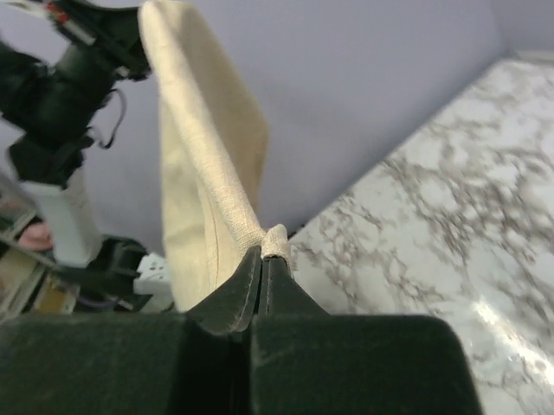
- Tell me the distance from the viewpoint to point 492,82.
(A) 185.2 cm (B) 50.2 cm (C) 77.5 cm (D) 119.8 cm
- C
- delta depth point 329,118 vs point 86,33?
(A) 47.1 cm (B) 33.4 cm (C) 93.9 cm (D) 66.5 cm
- A
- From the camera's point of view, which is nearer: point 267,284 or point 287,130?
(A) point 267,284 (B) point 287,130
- A
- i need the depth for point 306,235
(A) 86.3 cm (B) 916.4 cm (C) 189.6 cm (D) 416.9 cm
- A
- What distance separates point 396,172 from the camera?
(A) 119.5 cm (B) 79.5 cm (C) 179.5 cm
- B
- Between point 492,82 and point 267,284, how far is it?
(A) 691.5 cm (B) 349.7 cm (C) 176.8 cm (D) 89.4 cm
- D
